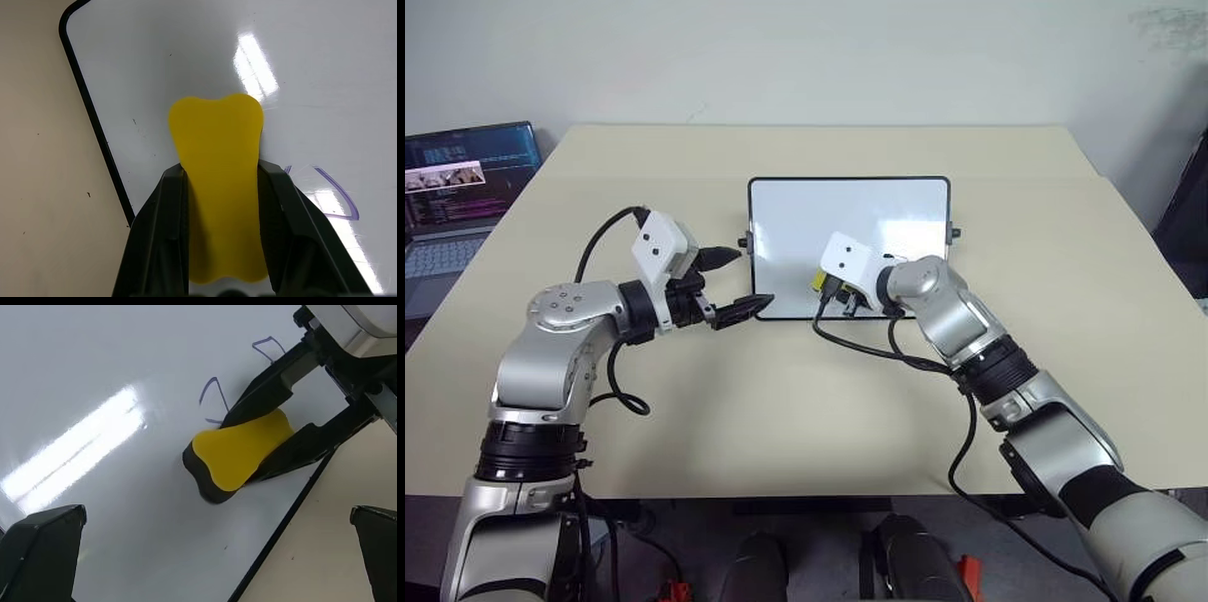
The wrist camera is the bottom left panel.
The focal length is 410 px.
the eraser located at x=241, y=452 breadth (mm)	29
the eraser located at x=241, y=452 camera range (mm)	218
